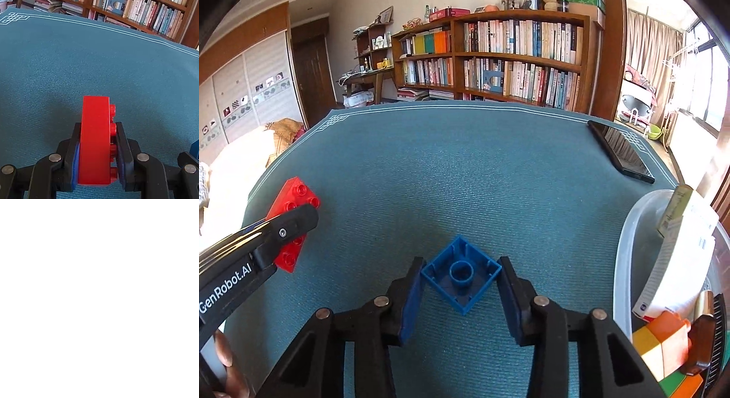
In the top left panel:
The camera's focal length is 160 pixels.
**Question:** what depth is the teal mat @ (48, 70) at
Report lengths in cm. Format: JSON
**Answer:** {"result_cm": 22.1}

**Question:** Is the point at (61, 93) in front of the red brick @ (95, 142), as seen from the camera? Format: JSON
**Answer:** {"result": false}

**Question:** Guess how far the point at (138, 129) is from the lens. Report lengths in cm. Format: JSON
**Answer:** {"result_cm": 18.2}

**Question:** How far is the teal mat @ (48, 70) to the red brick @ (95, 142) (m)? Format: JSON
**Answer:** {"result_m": 0.159}

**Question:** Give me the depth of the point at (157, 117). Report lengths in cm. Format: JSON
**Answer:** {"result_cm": 20.2}

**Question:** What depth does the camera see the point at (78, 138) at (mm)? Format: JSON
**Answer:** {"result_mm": 100}

